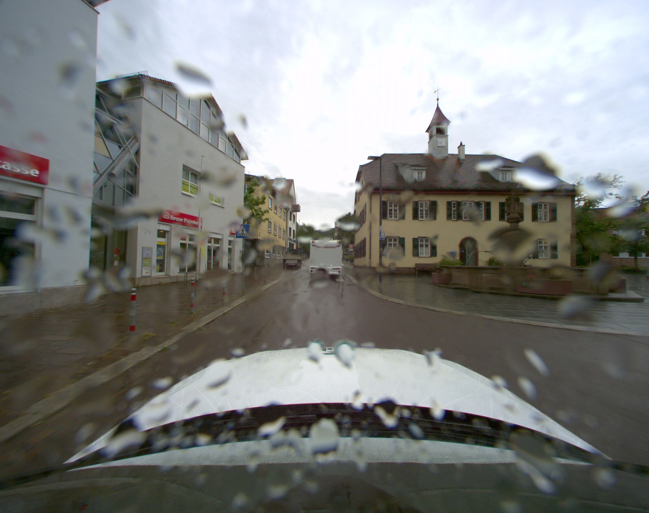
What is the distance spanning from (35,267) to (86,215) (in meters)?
1.79

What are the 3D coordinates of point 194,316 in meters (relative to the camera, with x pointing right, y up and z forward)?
(-3.45, -1.56, 6.25)

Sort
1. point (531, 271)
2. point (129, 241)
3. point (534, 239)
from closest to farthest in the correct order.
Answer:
point (531, 271) → point (129, 241) → point (534, 239)

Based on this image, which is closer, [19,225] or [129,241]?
[19,225]

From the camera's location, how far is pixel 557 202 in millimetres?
20210

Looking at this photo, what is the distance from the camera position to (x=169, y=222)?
41.4 ft

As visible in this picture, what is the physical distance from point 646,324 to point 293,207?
46.4m

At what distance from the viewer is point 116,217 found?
1067 centimetres

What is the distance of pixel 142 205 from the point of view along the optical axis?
11.2 meters

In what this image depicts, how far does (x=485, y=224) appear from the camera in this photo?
20309 millimetres

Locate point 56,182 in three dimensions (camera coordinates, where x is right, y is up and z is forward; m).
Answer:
(-7.36, 1.93, 6.56)

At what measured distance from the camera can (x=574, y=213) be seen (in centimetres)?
2510

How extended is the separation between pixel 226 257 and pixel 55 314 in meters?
10.9

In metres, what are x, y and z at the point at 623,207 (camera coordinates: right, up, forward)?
(49.25, 7.81, 40.58)

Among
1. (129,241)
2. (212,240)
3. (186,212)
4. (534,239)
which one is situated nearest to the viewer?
(129,241)

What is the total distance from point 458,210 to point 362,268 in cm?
952

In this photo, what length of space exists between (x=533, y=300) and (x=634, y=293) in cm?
423

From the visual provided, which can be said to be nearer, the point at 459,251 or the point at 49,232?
the point at 49,232

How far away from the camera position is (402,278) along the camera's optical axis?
2022 centimetres

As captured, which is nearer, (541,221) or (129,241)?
(129,241)

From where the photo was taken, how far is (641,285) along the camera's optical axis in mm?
13136

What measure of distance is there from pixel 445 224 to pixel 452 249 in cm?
220

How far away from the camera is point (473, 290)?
983 centimetres
